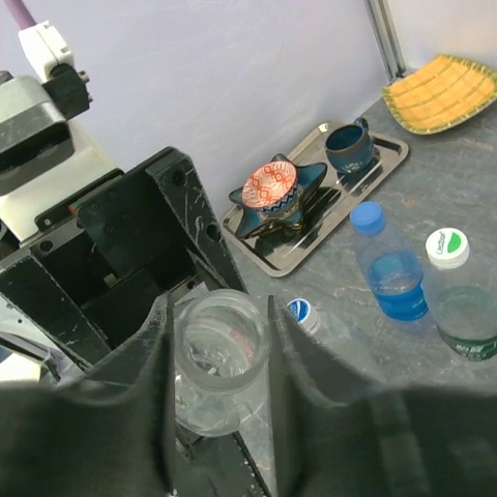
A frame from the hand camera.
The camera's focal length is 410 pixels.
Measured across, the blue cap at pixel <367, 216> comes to 3.1 centimetres.
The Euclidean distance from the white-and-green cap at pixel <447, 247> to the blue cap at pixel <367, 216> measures 9.0 centimetres.
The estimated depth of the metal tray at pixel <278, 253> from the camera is 75.0 centimetres.
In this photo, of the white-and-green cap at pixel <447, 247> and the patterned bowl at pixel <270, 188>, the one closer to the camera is the white-and-green cap.
